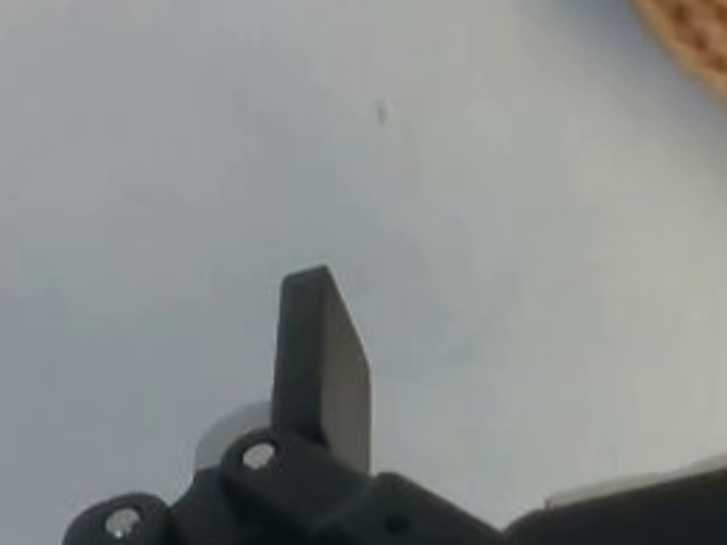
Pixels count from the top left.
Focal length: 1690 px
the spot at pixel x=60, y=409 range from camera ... 54cm
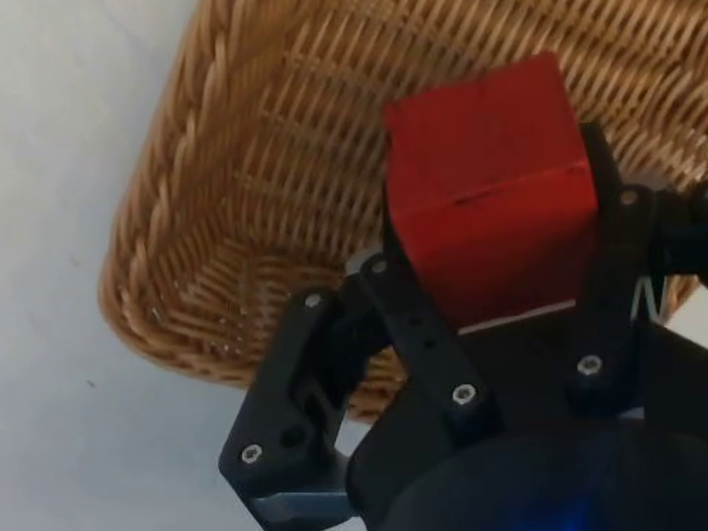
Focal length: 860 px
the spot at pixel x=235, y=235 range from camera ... 34cm
